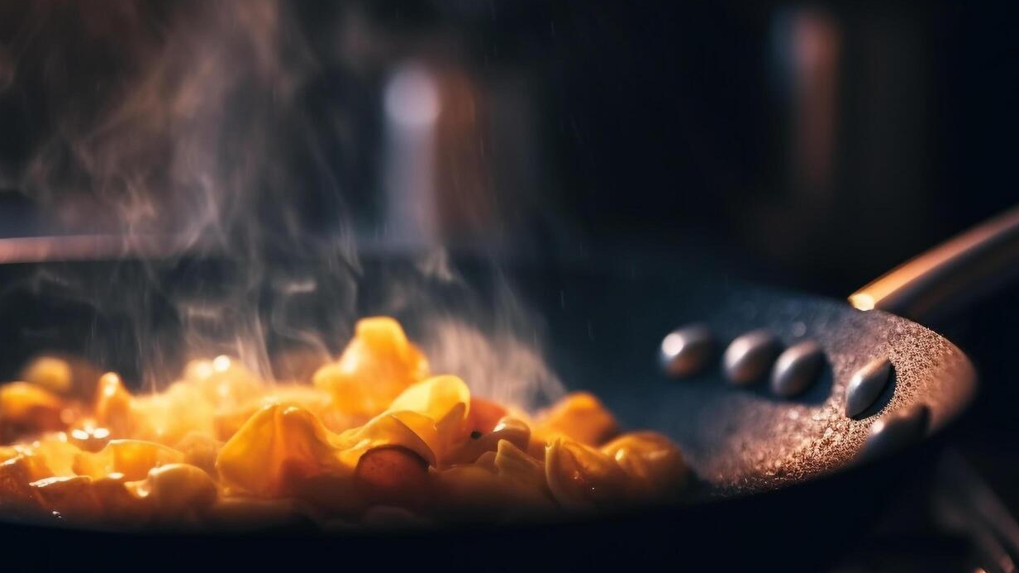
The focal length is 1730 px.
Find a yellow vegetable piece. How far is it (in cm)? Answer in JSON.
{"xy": [613, 470], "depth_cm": 34.6}
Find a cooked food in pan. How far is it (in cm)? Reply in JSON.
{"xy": [257, 445], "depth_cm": 33.0}
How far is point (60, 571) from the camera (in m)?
0.269
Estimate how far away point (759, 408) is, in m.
0.420
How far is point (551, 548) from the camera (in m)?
0.270
